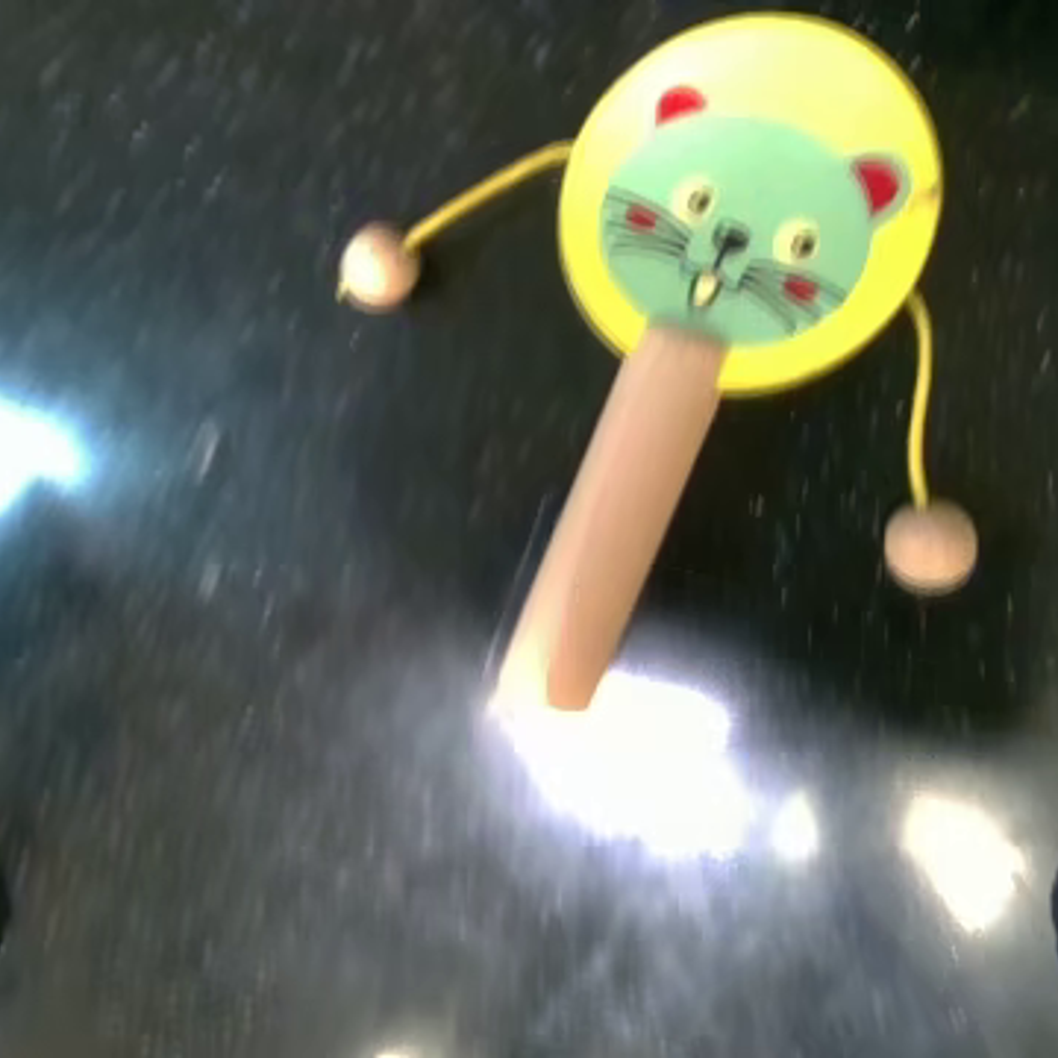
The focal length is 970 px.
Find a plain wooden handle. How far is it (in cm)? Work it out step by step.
Location: (601, 559)
Edge pixels: (540, 704), (690, 334)
Apparent size = √((690 − 540)² + (704 − 334)²) = 399 px
Actual size ≈ 5.7 cm
Depth = focal length × actual size ÷ apparent size = 970 × 5.7 ÷ 399 = 13.9 cm
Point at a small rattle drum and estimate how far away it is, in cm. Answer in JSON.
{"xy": [721, 265], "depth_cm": 13.1}
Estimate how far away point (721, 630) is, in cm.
15.2
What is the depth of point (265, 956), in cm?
18.9
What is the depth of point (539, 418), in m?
0.157
